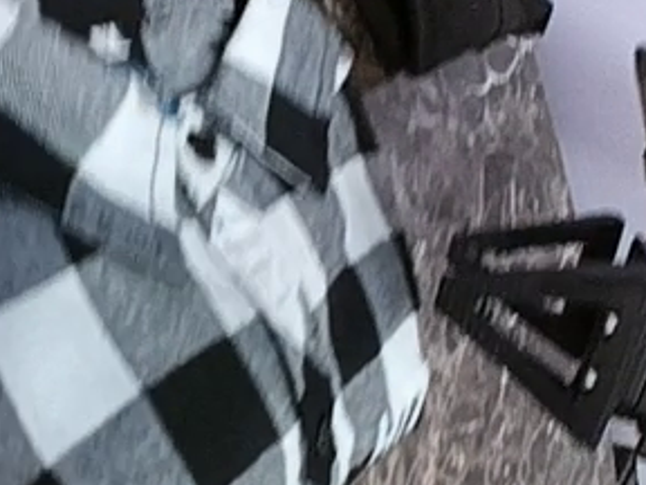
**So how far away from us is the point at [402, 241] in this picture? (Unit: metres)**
0.335

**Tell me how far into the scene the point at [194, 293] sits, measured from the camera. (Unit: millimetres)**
209

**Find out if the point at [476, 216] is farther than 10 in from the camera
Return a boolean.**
true

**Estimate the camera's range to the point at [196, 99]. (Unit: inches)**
9.1

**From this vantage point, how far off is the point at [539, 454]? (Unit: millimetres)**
529

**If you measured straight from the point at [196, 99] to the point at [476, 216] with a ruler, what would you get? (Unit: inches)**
11.5

